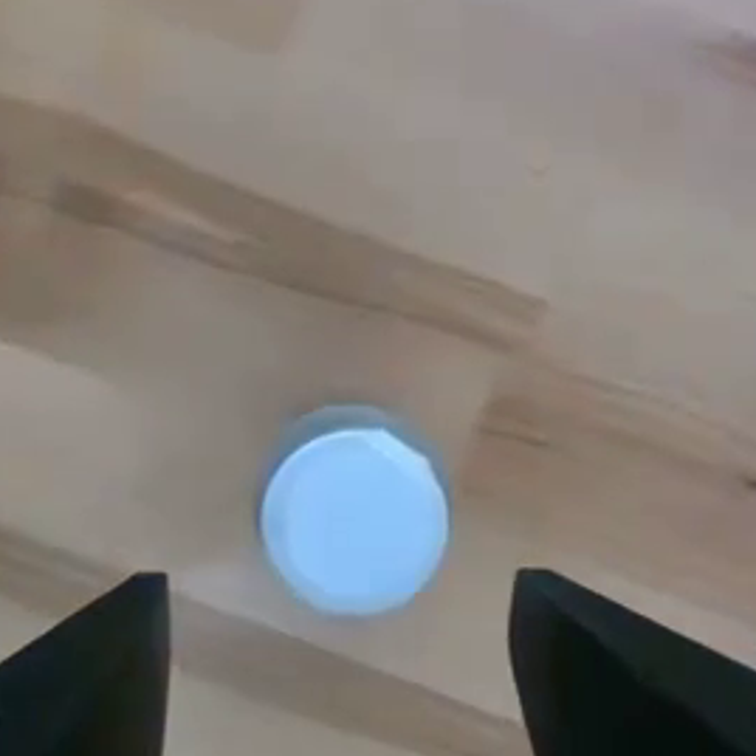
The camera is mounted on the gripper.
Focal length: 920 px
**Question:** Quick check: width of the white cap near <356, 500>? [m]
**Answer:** 0.026 meters

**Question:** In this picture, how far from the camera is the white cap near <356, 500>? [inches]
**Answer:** 5.1 inches

